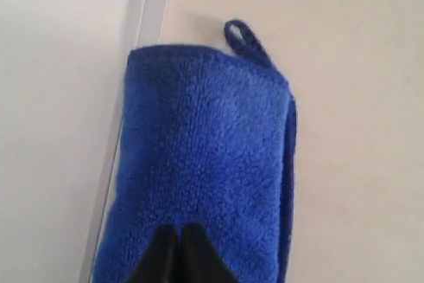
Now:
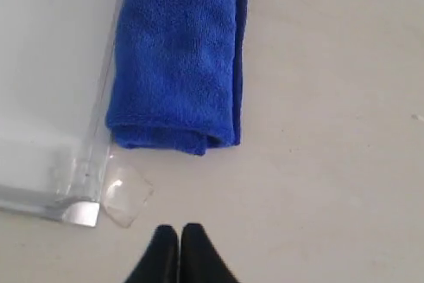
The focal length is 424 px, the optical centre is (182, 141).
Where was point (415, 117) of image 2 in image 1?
out of view
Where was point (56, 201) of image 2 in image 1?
out of view
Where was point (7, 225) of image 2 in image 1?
out of view
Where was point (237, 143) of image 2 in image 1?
out of view
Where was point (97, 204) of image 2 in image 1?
out of view
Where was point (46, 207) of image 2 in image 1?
out of view
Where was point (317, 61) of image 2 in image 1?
[396, 279]
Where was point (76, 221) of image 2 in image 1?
out of view
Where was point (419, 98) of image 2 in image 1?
out of view
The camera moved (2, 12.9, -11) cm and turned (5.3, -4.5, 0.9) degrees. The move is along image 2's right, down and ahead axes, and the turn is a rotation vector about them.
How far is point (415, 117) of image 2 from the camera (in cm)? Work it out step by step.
Same point in image 1: out of view, so can't triangulate
Depth ~ 28.2 cm
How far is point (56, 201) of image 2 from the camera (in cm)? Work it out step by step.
Same point in image 1: out of view, so can't triangulate
Depth ~ 25.2 cm
